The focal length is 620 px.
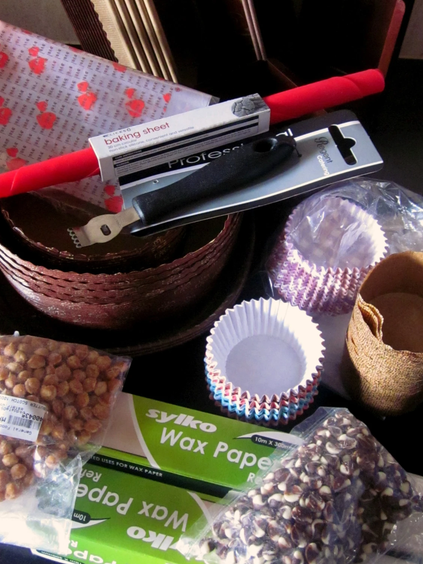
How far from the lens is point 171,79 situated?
2.32 ft

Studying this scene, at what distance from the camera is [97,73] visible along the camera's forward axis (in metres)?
0.62

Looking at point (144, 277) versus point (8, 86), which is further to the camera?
point (8, 86)

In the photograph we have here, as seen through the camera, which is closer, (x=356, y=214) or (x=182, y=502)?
(x=182, y=502)

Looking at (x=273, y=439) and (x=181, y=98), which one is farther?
(x=181, y=98)

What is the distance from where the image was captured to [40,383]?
1.71 feet

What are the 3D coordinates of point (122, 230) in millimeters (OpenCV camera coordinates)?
(-86, -50, 598)

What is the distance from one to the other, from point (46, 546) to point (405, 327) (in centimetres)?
35

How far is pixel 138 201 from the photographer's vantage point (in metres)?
0.53

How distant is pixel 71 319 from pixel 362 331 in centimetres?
26

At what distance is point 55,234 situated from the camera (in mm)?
616

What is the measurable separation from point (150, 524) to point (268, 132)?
36 cm

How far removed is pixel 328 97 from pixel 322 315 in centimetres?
22

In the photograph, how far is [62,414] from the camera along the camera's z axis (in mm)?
519

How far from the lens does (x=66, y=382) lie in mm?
528

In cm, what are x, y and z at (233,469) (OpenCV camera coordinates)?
(2, 15, 51)

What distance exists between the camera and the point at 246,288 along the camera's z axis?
0.68 metres

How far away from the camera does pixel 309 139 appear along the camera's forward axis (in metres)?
0.57

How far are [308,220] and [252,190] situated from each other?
0.39 feet

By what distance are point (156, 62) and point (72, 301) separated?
1.05ft

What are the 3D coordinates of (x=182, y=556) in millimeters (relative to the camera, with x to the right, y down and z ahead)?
(-21, 203, 472)
